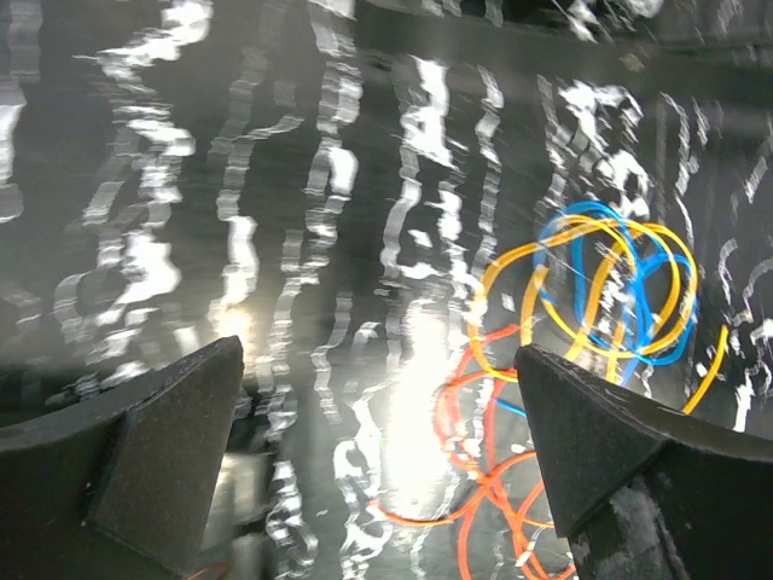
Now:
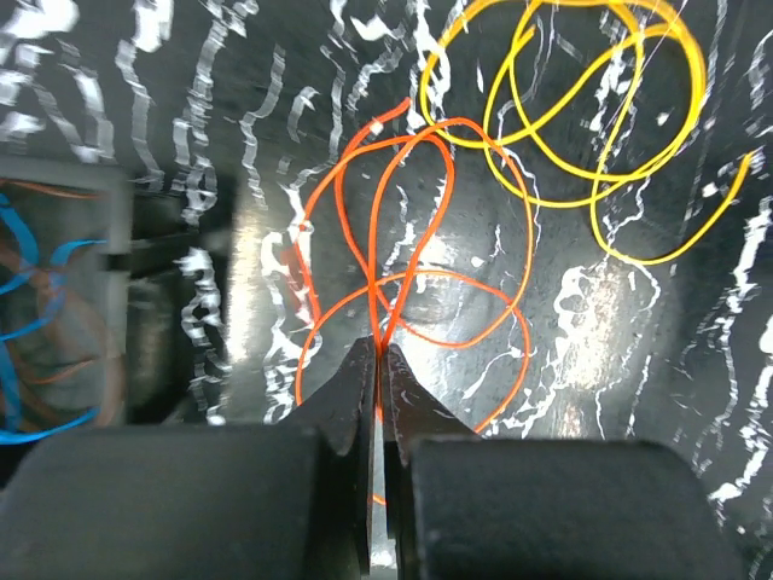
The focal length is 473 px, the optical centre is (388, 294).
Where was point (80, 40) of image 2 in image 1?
[179, 297]
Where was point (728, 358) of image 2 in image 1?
hidden
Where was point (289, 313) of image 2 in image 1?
[361, 508]
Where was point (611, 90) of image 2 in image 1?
[616, 300]
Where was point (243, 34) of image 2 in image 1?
[315, 282]
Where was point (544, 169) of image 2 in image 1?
hidden
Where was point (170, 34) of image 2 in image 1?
[255, 287]
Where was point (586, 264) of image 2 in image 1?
hidden
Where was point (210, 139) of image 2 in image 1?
[290, 368]
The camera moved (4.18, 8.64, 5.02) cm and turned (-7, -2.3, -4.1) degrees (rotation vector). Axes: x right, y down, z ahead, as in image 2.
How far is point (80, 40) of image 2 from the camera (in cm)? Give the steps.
Same point in image 1: (179, 297)
Lens distortion: small
With the camera's turn undone = (179, 297) rotated by (7, 2.3, 4.1) degrees = (202, 225)
Shift in y = 225 - 40 = 185 px
Pixels from centre = 225 - 294 = -69 px
Depth = (focal length × move down - pixels from centre × move ahead) / shift = (473 × 8.64 - (-69) × 5.02) / 185 = (4086.72 - (-346.38)) / 185 = 4433.1 / 185 = 24.0 cm
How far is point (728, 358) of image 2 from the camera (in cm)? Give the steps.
Same point in image 1: hidden, so can't triangulate
Estimated depth ≈ 27.8 cm
